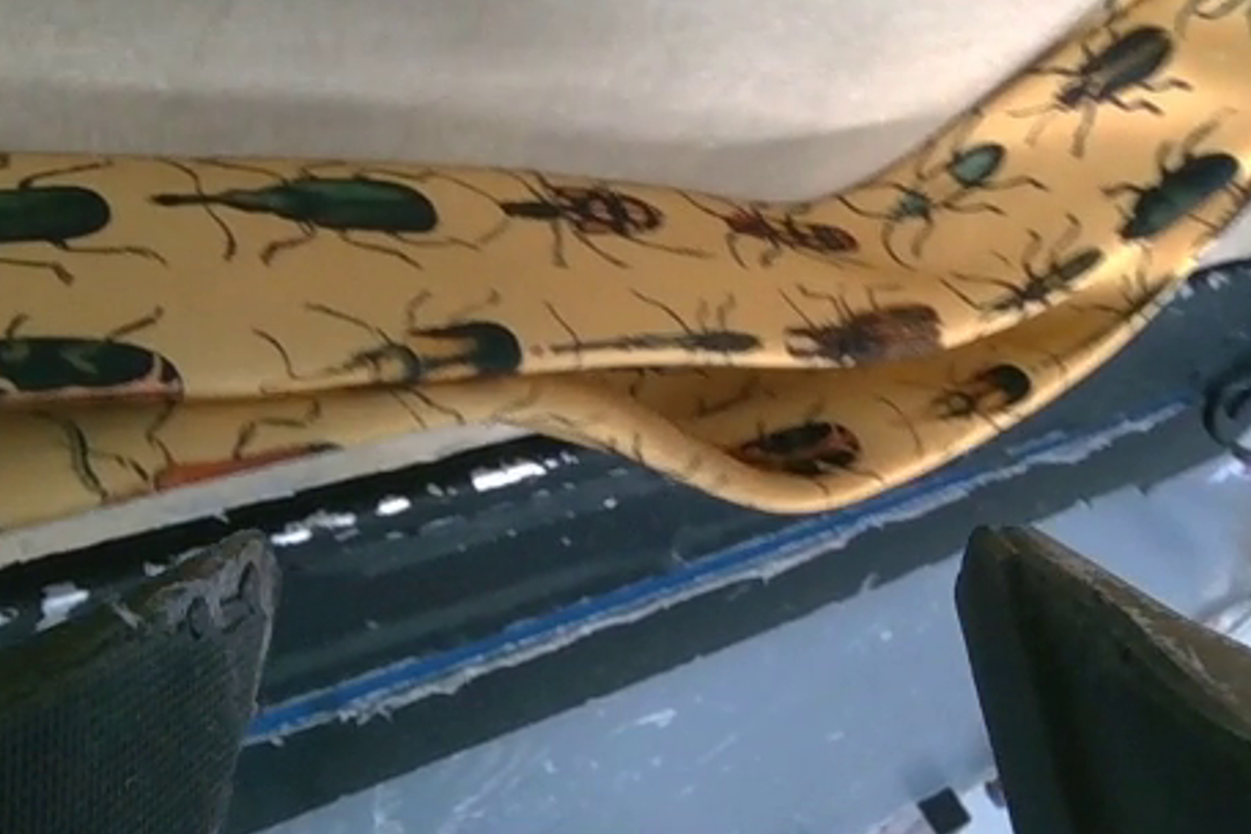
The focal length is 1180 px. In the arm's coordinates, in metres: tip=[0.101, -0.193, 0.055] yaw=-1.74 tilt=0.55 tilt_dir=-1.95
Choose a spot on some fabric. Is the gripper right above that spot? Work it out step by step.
Fabric: pixel (185, 319)
Going straight down, the gripper lands at: (568, 431)
Offset right in the image: about -0.035 m
Offset up in the image: about 0.041 m
Image right, in the arm's axes = (cos(yaw), sin(yaw)) = (cos(-1.74), sin(-1.74)) = (-0.168, -0.986)
Image up, in the arm's axes = (-sin(yaw), cos(yaw)) = (0.986, -0.168)
Move = offset right * image right + offset up * image up = -0.035 * (-0.168, -0.986) + 0.041 * (0.986, -0.168) = (0.046, 0.028) m
Goal = tip + move = (0.101, -0.193) + (0.046, 0.028) = (0.147, -0.165) m
Length of the move = sqrt(0.046^2 + 0.028^2) = 0.054 m
Lined up (within 0.02 m)? 0.054 >= 0.02, so no
